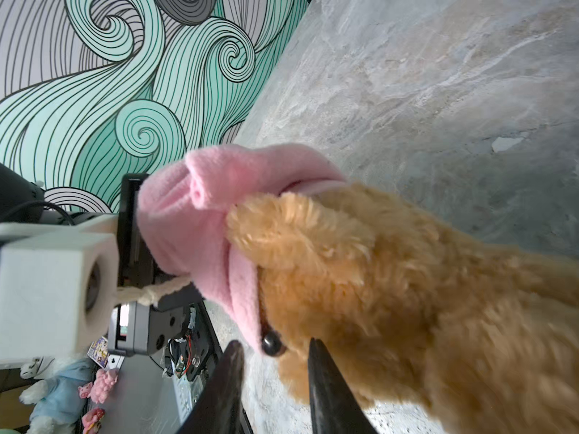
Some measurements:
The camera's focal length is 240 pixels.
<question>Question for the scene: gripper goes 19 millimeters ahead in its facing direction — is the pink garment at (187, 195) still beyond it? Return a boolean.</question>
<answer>true</answer>
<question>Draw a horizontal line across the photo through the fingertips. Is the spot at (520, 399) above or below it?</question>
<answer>below</answer>
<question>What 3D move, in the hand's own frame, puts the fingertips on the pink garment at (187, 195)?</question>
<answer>left: 1.5 inches, up: 1.7 inches, forward: 1.7 inches</answer>
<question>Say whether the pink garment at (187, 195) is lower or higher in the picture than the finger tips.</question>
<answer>higher</answer>
